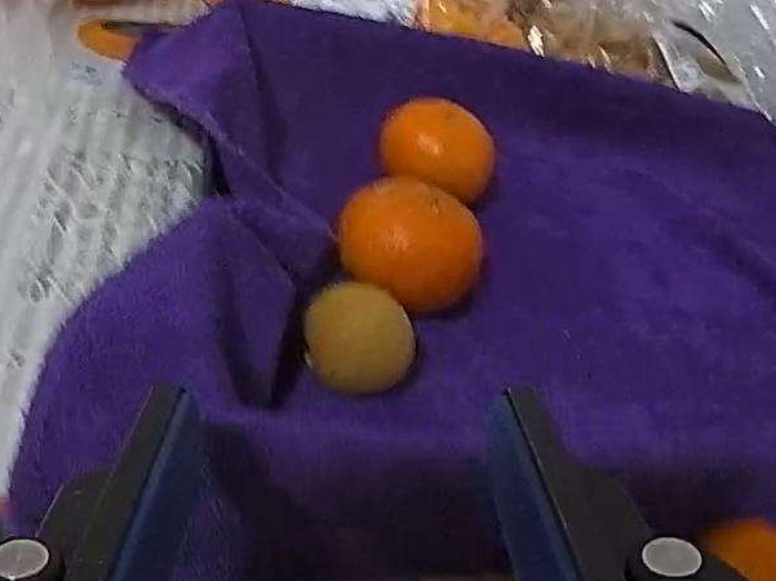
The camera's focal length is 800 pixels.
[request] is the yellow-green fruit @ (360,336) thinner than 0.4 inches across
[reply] nope
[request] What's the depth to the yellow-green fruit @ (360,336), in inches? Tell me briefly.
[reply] The yellow-green fruit @ (360,336) has a depth from the camera of 7.4 inches.
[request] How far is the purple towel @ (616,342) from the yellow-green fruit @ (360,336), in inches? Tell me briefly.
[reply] The yellow-green fruit @ (360,336) lies at a distance from the purple towel @ (616,342) of about 3.8 inches.
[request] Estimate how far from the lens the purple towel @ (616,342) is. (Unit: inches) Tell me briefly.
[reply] Along the camera's viewing axis, the purple towel @ (616,342) is 9.4 inches out.
